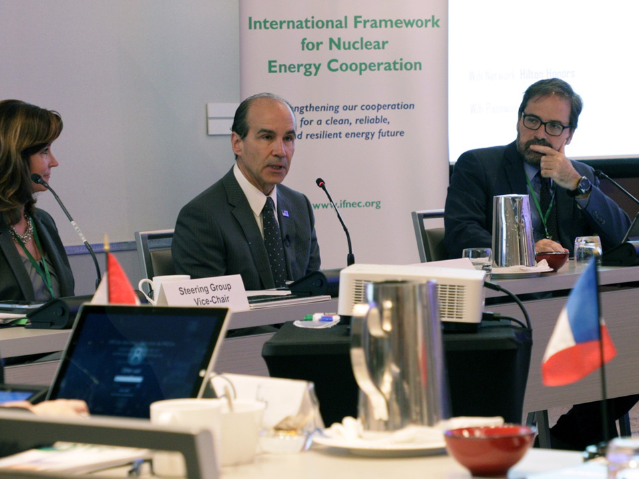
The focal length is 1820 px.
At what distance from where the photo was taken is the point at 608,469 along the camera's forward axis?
183 cm

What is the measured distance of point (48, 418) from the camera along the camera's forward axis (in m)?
1.51

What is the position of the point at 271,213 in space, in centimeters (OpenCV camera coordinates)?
(-17, -9, 622)

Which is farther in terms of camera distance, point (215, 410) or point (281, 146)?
point (281, 146)

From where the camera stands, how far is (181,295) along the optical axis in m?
4.46

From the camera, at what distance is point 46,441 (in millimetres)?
1543

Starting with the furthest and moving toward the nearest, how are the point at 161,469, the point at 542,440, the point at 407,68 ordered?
the point at 407,68 > the point at 542,440 > the point at 161,469

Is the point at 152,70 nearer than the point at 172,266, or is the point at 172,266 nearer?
the point at 172,266

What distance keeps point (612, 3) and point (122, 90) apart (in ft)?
8.65

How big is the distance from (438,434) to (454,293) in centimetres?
92

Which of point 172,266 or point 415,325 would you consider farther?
point 172,266

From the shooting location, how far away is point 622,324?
5742 millimetres

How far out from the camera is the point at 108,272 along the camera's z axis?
2.58 meters

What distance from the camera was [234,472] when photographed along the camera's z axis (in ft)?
6.83

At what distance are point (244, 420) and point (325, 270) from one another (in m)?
3.21

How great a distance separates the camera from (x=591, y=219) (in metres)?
6.88

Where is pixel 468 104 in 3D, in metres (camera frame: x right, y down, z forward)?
(0.75, -0.68, 9.17)

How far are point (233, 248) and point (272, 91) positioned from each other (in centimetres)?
267

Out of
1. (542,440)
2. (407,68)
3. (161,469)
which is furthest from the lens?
(407,68)

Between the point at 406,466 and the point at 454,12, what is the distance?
726 cm

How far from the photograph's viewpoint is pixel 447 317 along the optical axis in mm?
3121

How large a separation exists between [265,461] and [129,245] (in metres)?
6.66

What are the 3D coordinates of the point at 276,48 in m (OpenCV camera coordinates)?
(-0.20, -0.89, 8.47)
